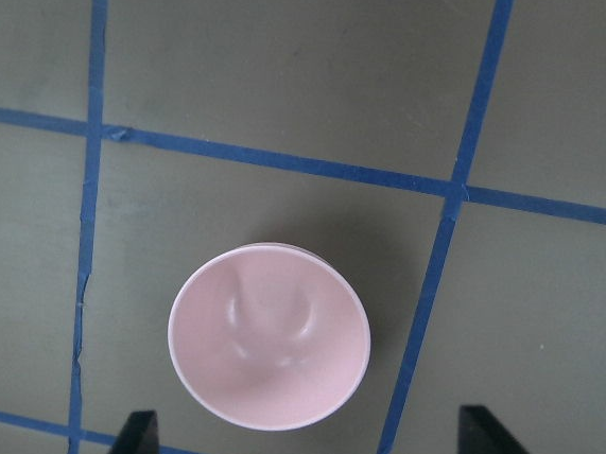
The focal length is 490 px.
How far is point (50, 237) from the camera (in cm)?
34.4
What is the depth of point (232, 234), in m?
0.331
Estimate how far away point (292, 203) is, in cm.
32.0
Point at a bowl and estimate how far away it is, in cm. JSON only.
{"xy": [270, 331], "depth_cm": 34.3}
